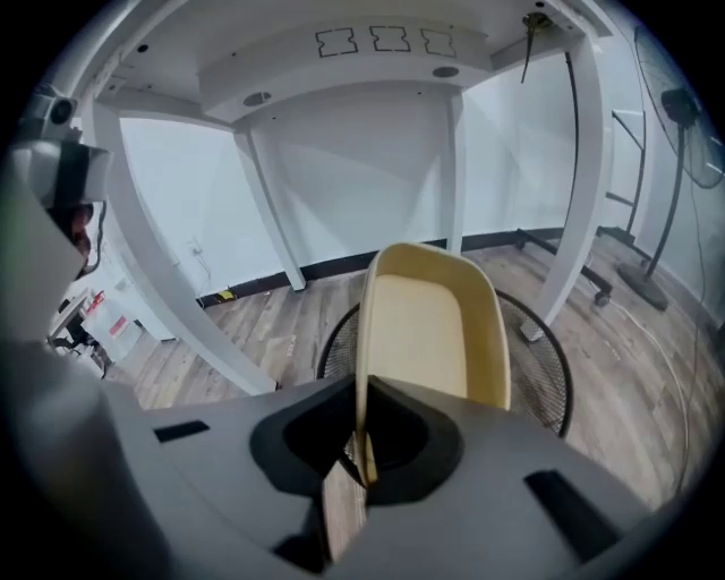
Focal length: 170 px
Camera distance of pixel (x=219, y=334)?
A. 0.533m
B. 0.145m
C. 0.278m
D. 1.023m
C
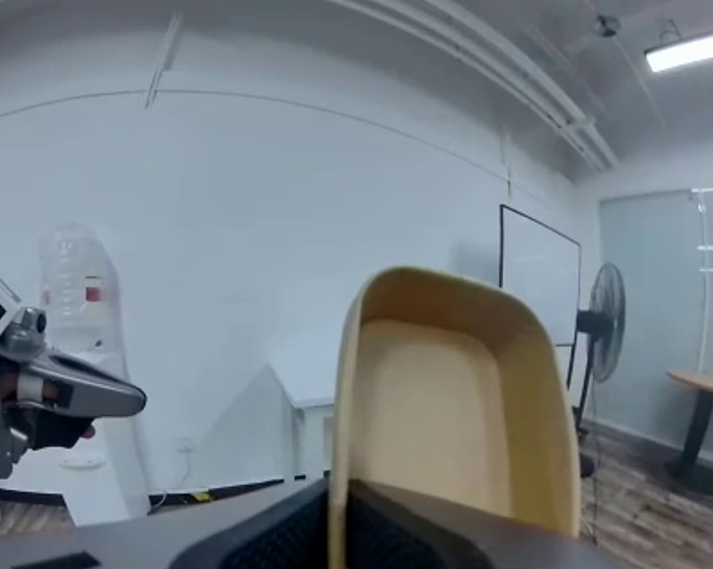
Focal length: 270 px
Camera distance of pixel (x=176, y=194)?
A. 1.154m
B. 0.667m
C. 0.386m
A
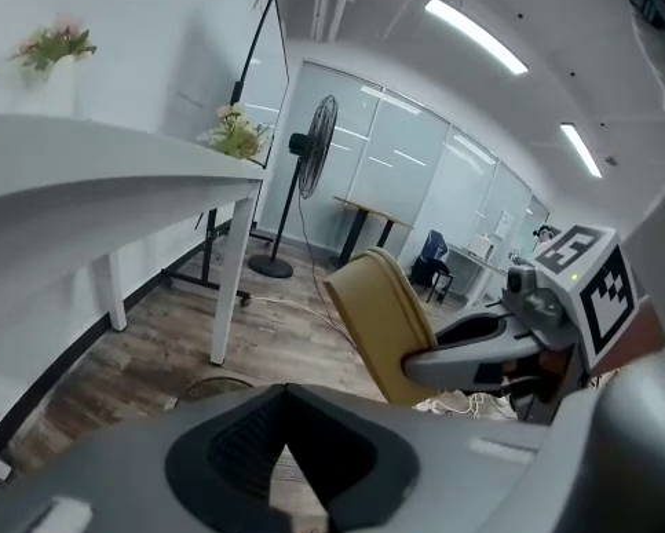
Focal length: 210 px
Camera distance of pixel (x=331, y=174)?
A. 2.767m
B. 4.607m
A
